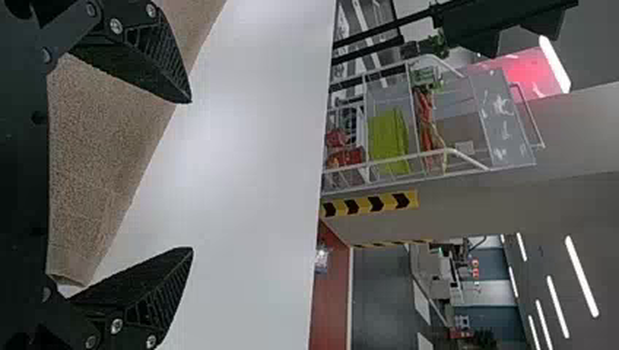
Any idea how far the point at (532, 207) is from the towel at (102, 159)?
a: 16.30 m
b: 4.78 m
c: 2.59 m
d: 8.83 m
c: 2.59 m

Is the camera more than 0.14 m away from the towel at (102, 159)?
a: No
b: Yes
b: Yes

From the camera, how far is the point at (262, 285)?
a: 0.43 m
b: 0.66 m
a: 0.43 m

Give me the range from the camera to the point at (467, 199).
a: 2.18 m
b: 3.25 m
a: 2.18 m

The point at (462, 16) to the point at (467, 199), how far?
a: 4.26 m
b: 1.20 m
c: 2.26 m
b: 1.20 m

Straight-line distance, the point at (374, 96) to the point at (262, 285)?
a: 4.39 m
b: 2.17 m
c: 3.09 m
b: 2.17 m

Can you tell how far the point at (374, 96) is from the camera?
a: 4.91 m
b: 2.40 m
b: 2.40 m

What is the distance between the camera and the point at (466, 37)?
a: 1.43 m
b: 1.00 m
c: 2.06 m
c: 2.06 m

